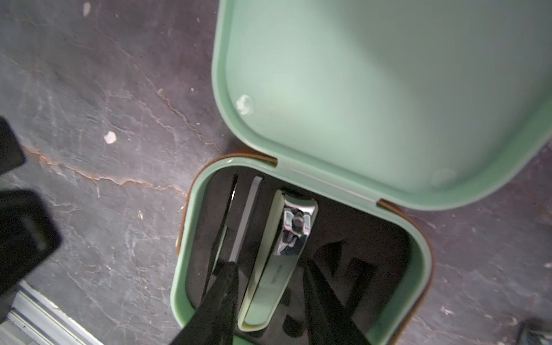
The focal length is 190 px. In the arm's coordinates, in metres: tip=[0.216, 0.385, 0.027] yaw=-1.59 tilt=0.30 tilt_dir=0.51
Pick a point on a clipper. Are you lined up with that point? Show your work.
Clipper: pixel (295, 220)
Where the gripper would land: (274, 271)
Gap right in the picture ≈ 0.010 m
Gap up in the picture ≈ 0.027 m
Picture right, in the arm's axes = (cos(yaw), sin(yaw)) = (cos(-1.59), sin(-1.59)) = (-0.019, -1.000)
Picture up, in the arm's axes = (-sin(yaw), cos(yaw)) = (1.000, -0.019)
Move = gap right · picture right + gap up · picture up = 0.010 · (-0.019, -1.000) + 0.027 · (1.000, -0.019) = (0.027, -0.011) m
New position = tip + move = (0.216, 0.385) + (0.027, -0.011) = (0.243, 0.374) m
Distance to move = √(0.027² + (-0.011)²) = 0.029 m
Lined up (within 0.02 m)? 0.029 ≥ 0.02, so no
